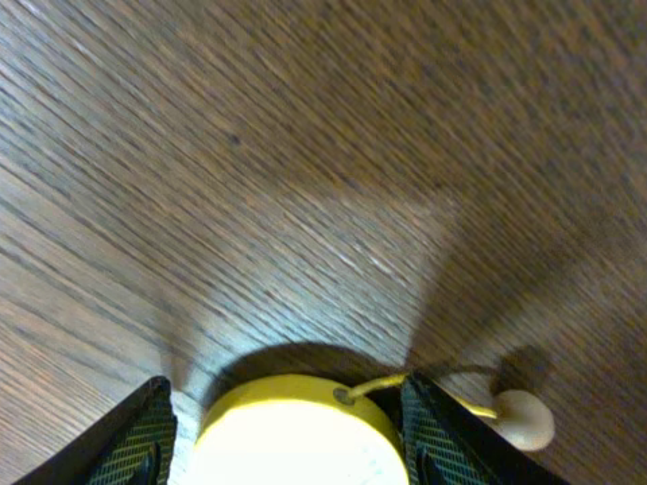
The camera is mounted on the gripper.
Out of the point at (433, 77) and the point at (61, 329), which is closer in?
the point at (433, 77)
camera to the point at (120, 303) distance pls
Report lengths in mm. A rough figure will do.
88 millimetres
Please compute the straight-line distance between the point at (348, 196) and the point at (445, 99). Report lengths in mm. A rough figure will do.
22 millimetres
